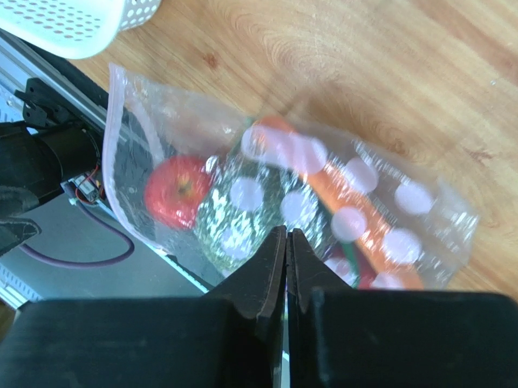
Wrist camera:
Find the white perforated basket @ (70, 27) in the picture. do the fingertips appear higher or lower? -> Lower.
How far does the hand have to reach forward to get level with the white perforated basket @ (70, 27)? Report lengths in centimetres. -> Roughly 23.7 cm.
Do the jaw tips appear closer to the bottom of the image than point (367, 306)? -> No.
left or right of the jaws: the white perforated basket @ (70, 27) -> Left.
